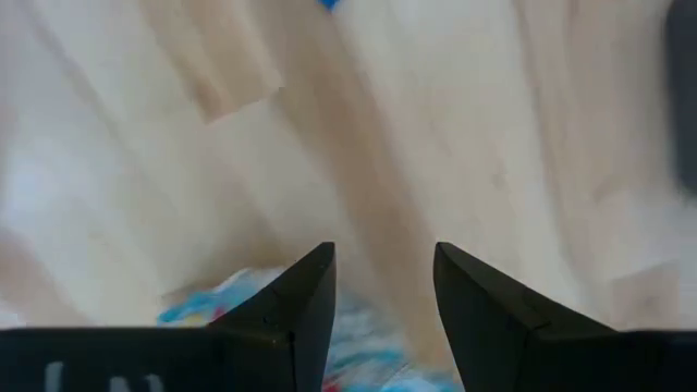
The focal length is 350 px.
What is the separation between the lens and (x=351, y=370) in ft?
0.542

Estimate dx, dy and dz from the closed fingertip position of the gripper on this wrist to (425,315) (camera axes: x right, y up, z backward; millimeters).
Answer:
(38, -58, -123)

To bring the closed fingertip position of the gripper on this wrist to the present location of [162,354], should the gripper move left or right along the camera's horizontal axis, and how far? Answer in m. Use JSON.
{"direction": "left", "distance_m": 0.030}

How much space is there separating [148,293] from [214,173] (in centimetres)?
9.7

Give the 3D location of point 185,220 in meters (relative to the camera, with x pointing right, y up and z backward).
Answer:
(-0.095, -0.012, -0.201)

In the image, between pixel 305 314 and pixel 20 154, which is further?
pixel 20 154

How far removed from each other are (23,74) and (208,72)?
0.088 m

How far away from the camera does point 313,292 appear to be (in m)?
0.072

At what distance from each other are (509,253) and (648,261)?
0.090 meters

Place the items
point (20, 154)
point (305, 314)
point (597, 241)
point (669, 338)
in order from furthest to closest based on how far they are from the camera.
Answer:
point (597, 241)
point (20, 154)
point (305, 314)
point (669, 338)

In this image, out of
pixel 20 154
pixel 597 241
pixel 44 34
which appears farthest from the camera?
pixel 597 241

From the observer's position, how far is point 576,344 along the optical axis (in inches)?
1.85

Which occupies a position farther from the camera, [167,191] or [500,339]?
[167,191]

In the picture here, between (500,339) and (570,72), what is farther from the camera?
(570,72)

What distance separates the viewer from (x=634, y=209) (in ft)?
0.665

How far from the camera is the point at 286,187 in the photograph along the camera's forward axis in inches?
7.63

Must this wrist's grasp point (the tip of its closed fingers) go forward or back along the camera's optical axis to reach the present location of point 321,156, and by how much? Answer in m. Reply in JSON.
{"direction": "forward", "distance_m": 0.078}

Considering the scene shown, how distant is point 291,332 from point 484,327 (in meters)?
0.040

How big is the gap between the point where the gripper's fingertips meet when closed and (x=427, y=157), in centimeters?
9.4

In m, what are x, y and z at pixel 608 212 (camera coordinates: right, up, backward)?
(0.150, -0.008, -0.203)

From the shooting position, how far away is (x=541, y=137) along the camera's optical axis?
0.607 ft

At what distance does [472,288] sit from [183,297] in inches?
7.99

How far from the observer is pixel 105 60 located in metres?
0.165

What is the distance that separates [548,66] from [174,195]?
205 millimetres

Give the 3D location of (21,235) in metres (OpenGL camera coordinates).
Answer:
(-0.192, -0.021, -0.202)

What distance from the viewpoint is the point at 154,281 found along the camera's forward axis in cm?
21.7

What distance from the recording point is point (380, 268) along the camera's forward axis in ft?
0.710
